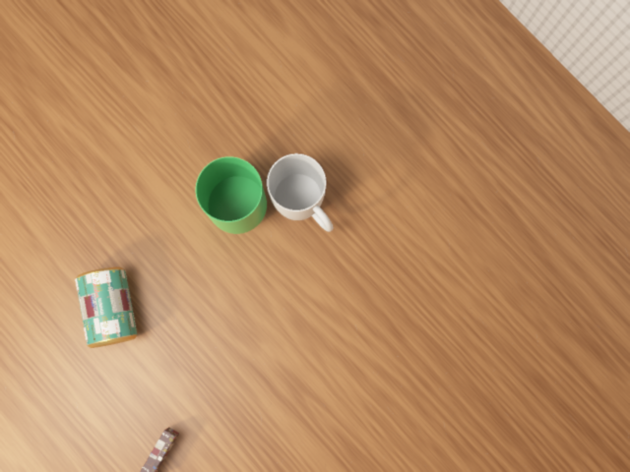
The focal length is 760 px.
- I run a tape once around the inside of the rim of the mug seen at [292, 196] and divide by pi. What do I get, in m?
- 0.08 meters
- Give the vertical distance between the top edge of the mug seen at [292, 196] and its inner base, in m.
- 0.11 meters
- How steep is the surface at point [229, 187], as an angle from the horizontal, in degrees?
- 0°
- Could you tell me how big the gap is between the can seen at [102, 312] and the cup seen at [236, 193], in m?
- 0.15 meters
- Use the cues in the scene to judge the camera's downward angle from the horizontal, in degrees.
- 82°
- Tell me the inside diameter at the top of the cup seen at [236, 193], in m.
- 0.09 meters
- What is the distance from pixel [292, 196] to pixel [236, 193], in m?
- 0.09 meters
